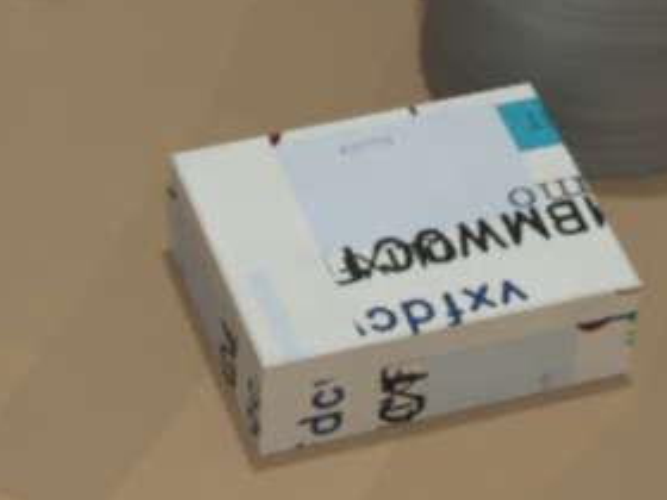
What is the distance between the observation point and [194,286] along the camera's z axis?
2.223 feet

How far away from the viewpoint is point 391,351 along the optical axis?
0.641 m

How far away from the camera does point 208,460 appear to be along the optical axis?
25.59 inches

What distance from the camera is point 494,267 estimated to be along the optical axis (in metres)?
0.653

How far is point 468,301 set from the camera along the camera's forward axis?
646 millimetres

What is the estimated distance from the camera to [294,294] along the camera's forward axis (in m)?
0.645
